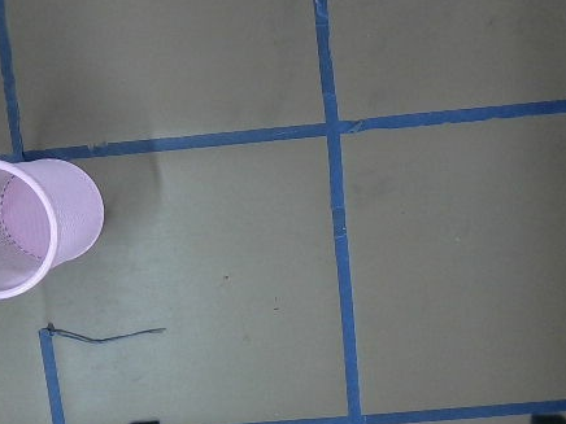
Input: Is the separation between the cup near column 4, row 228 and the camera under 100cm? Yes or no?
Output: Yes.
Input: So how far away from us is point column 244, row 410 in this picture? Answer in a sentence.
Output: Point column 244, row 410 has a depth from the camera of 0.500m.
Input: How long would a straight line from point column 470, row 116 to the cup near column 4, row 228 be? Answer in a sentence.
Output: The Euclidean distance from point column 470, row 116 to the cup near column 4, row 228 measures 0.369m.
